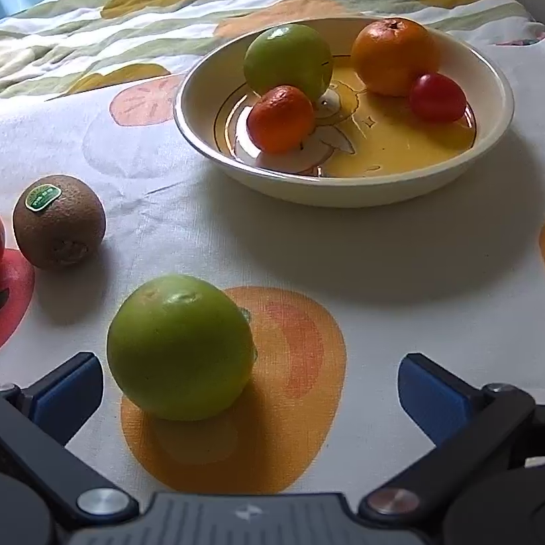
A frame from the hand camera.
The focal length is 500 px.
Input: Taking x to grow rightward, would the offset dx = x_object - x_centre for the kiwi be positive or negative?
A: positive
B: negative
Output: B
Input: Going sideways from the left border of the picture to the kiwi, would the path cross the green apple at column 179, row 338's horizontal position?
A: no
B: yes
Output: A
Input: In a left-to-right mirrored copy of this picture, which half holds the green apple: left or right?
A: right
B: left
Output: A
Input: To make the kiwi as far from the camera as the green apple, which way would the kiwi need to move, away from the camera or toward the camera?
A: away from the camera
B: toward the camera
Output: B
